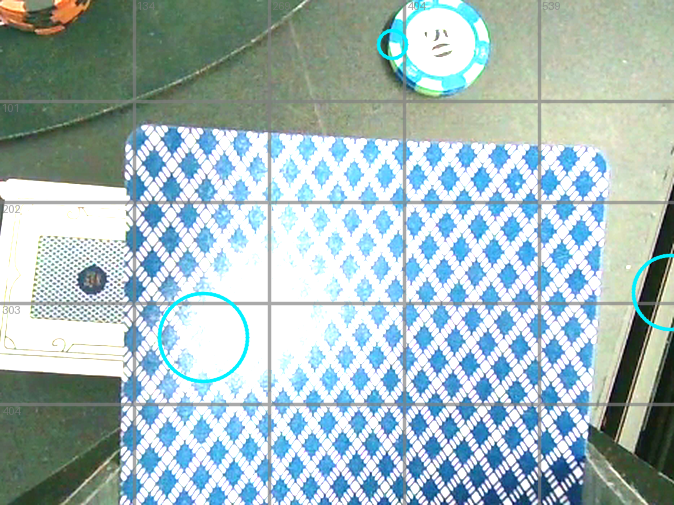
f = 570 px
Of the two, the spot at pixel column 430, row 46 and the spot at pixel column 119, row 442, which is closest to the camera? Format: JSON {"answer": "spot at pixel column 119, row 442"}
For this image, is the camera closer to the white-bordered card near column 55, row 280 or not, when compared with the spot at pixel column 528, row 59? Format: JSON {"answer": true}
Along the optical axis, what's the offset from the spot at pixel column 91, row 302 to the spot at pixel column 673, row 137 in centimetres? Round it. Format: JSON {"answer_cm": 4}
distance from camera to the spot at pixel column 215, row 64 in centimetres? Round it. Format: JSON {"answer_cm": 22}
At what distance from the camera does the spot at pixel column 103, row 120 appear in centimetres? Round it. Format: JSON {"answer_cm": 22}
